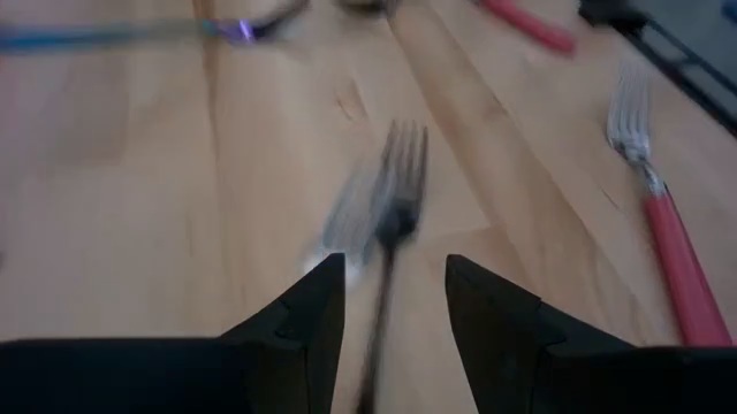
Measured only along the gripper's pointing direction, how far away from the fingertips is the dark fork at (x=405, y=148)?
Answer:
About 0.120 meters.
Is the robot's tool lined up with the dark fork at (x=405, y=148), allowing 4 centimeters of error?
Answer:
Yes.
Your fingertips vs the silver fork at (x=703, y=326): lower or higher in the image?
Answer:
Higher.
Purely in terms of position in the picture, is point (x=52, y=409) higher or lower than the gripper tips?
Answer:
Lower.
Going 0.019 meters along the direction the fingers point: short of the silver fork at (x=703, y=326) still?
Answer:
Yes.
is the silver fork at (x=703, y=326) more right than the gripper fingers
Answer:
Yes.
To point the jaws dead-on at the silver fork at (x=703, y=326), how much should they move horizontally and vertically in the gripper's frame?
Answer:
Right: 0.141 meters and down: 0.051 meters.
